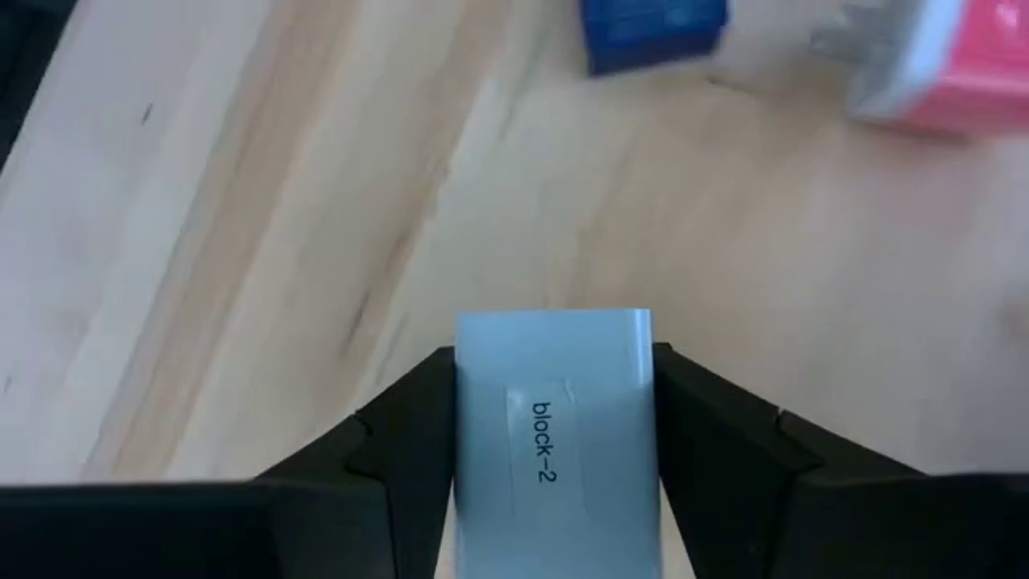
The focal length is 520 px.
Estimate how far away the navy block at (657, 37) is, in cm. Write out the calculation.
Physical size ≈ 3.4 cm
Edges: (586, 37), (719, 37)
Apparent size = 719 - 586 = 133 px
Distance = focal length × physical size / apparent size = 520 × 3.4 / 133 = 13.3 cm
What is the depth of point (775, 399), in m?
0.128
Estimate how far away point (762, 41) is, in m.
0.137
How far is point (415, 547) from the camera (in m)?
0.074
